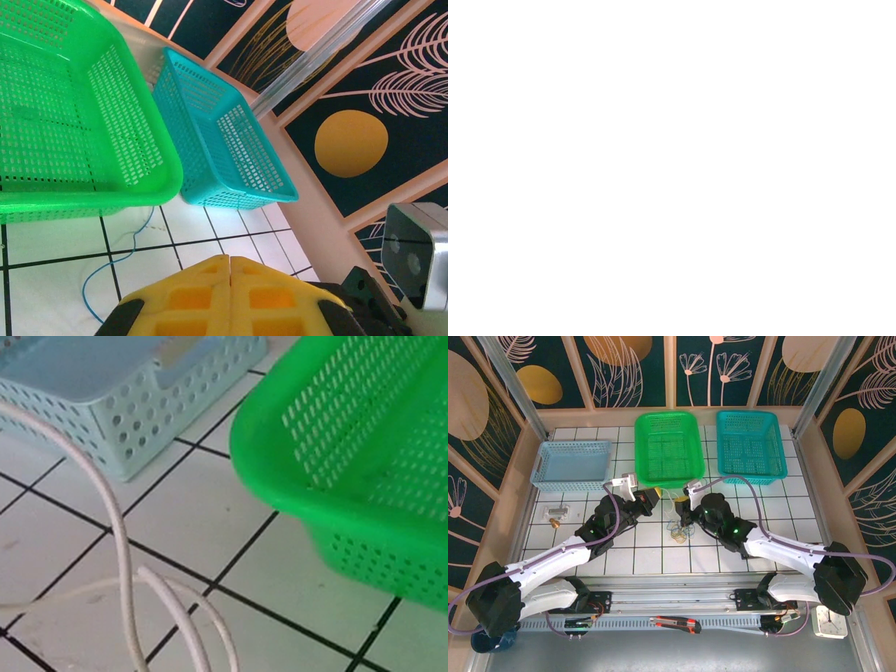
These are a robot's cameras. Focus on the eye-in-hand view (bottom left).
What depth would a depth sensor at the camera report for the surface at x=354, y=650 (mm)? Estimated at 302 millimeters.
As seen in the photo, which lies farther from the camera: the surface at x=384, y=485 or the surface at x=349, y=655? The surface at x=384, y=485 is the farther one.
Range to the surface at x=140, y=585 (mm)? 367 millimeters.
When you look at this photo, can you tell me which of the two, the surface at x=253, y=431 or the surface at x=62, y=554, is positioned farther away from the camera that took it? The surface at x=62, y=554.
